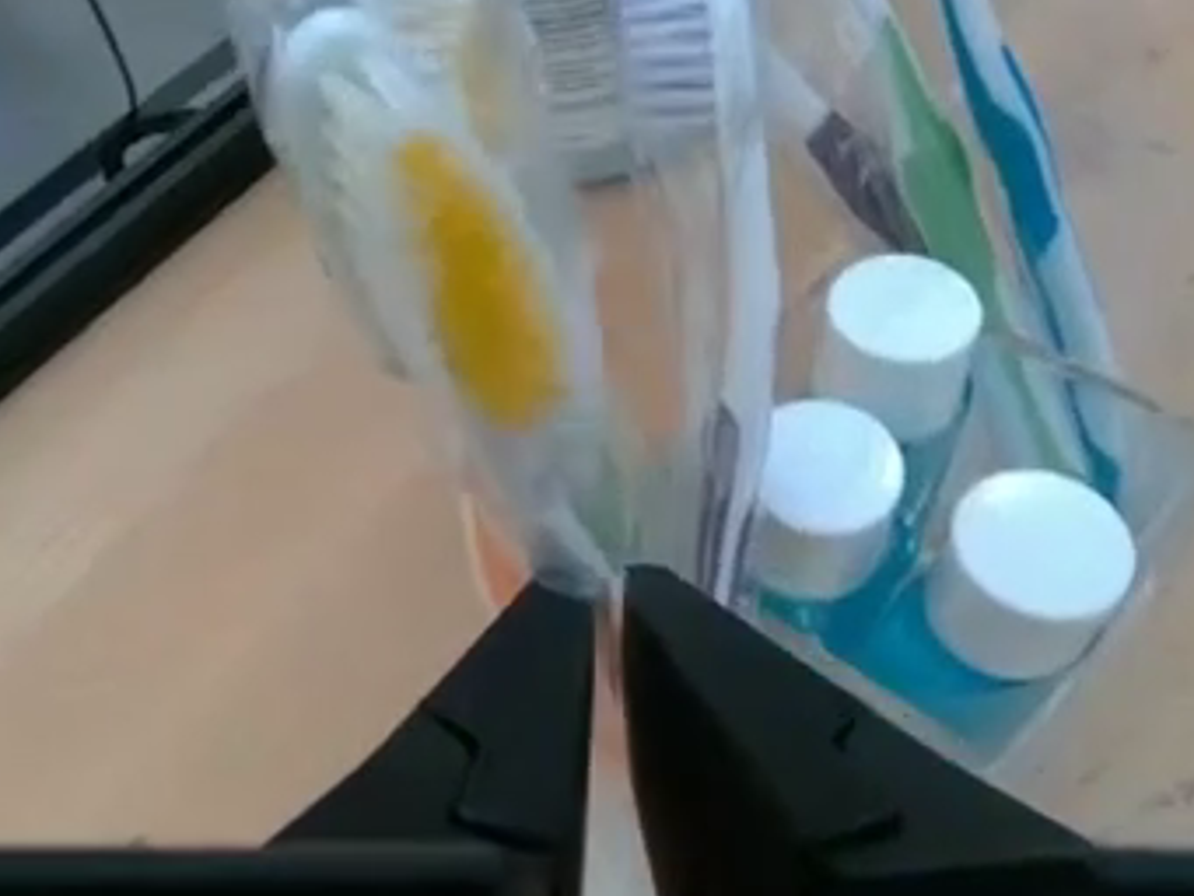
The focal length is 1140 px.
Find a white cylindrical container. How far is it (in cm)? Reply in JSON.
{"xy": [1031, 582], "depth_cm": 14.3}
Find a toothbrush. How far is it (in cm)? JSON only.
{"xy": [1080, 327], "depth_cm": 20.8}
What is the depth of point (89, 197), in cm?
33.3
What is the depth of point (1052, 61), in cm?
33.8
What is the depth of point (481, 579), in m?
0.26
